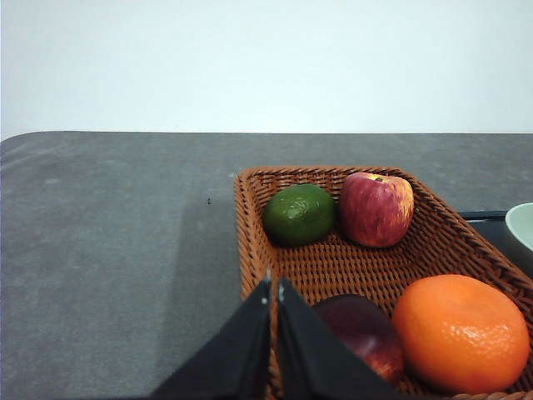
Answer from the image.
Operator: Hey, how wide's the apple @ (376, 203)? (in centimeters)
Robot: 6.7 centimeters
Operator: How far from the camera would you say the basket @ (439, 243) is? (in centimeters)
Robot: 33.9 centimeters
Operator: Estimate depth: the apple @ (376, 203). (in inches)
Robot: 13.5 inches
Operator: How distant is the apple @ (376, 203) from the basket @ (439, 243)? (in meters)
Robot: 0.065 meters
